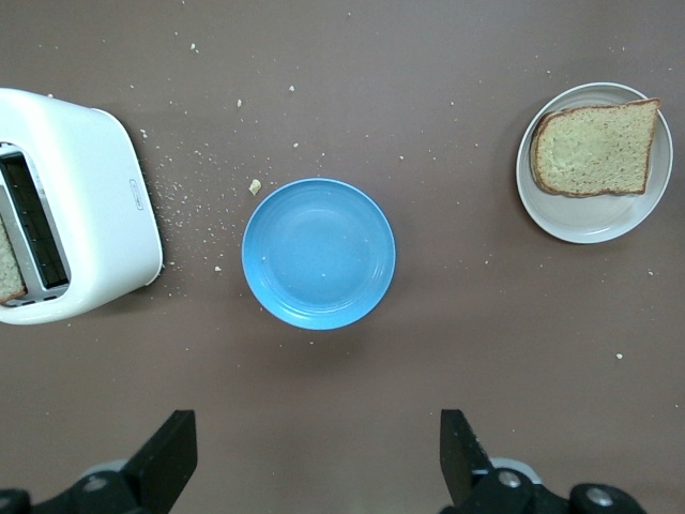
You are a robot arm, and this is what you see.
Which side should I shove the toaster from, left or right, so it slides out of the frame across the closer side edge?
Right
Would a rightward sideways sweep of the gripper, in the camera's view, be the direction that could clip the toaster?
No
